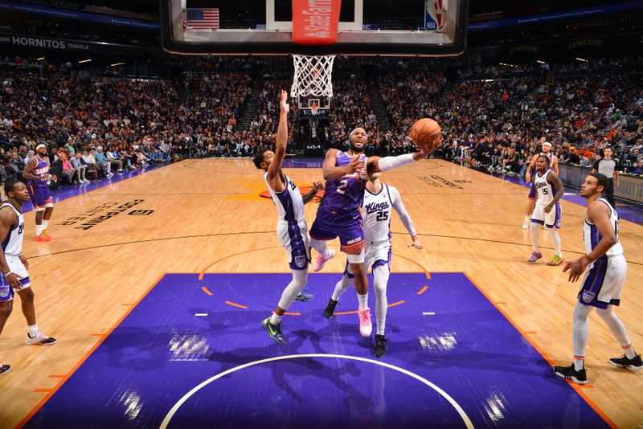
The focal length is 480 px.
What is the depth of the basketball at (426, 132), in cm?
394.7
